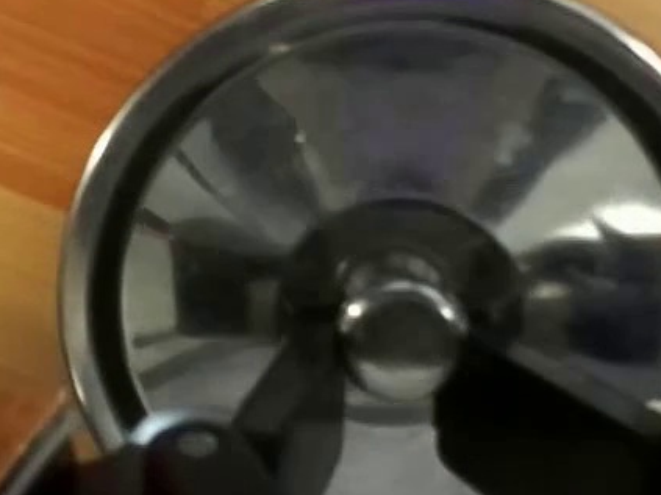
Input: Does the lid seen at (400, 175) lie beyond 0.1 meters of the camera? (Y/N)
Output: Y
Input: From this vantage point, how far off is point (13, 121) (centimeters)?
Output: approx. 17.9 centimeters
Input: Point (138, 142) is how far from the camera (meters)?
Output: approx. 0.179 meters
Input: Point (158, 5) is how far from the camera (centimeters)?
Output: approx. 17.6 centimeters
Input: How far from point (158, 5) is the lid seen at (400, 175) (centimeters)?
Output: approx. 4.6 centimeters
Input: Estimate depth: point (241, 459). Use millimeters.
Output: approx. 119 millimeters
